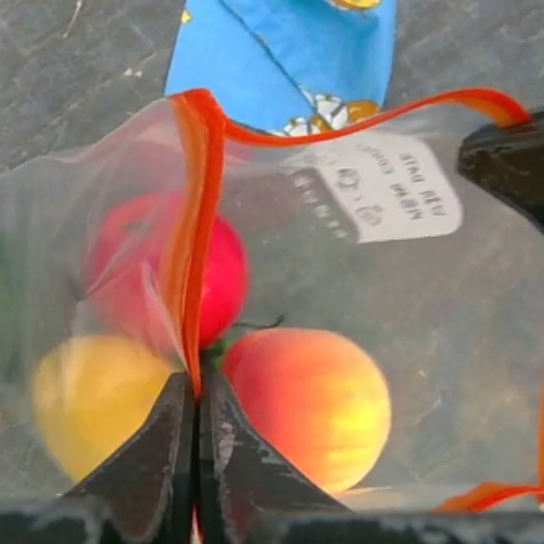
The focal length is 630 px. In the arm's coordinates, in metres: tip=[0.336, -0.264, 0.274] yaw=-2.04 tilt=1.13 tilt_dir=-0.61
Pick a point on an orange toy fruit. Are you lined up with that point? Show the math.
Orange toy fruit: pixel (311, 392)
Going straight down, the gripper lands at: (81, 428)
Offset right in the image ≈ 0.074 m
Offset up in the image ≈ 0.008 m
Image right, in the arm's axes = (cos(yaw), sin(yaw)) = (cos(-2.04), sin(-2.04)) = (-0.452, -0.892)
Image up, in the arm's axes = (-sin(yaw), cos(yaw)) = (0.892, -0.452)
Move = offset right × image right + offset up × image up = 0.074 × (-0.452, -0.892) + 0.008 × (0.892, -0.452) = (-0.026, -0.070) m
New position = tip + move = (0.336, -0.264) + (-0.026, -0.070) = (0.310, -0.334) m
Distance to move = √((-0.026)² + (-0.070)²) = 0.075 m
Lined up (within 0.02 m)? 0.075 ≥ 0.02, so no
